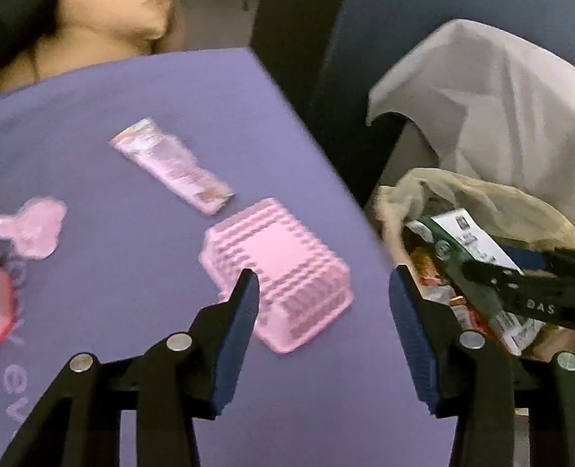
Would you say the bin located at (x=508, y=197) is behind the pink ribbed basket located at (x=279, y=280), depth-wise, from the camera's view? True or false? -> true
